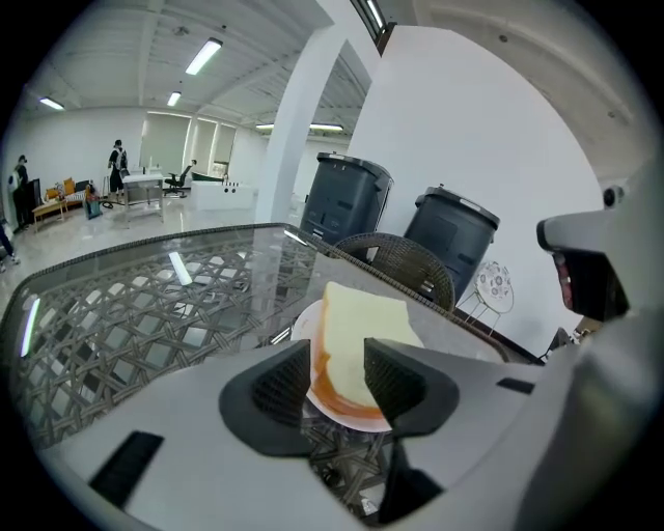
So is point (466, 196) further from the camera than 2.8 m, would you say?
No
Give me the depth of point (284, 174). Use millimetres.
1197
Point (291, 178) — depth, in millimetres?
1277
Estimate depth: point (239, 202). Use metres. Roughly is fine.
3.52
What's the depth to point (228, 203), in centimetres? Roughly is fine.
329
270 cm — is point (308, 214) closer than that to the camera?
Yes
